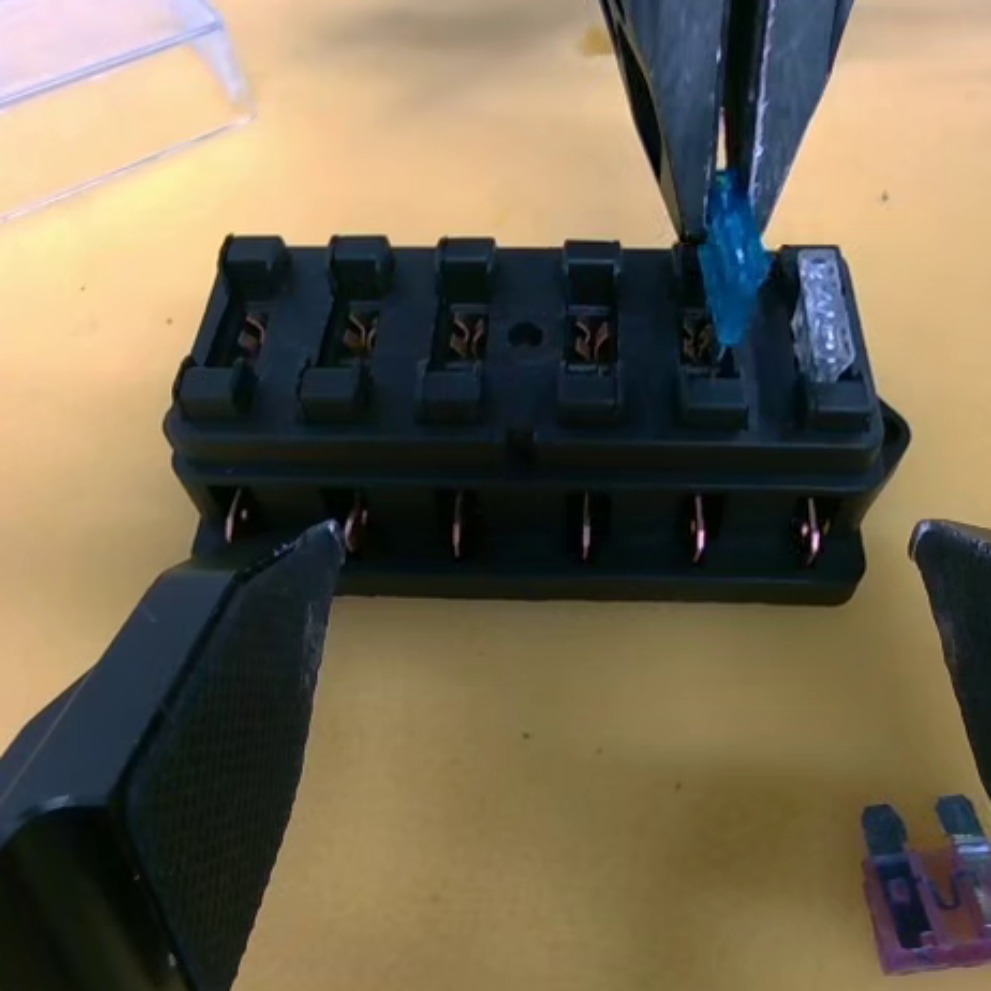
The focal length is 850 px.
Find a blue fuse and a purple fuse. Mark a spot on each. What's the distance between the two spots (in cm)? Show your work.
Blue fuse: pixel (732, 271), depth ≈ 9.7 cm
Purple fuse: pixel (955, 914), depth ≈ 9.1 cm
Difference in the image plane ≈ 7.5 cm
Depth difference = 9.7 − 9.1 = 0.6 cm
Distance = √(difference in the image plane² + depth difference²) = √(7.5² + 0.6²) = 7.5 cm
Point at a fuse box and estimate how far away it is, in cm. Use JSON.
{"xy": [524, 430], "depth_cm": 10.3}
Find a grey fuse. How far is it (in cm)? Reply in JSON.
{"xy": [822, 320], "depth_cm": 10.6}
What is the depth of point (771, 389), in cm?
10.6
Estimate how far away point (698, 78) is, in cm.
9.4
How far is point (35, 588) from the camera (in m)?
0.12
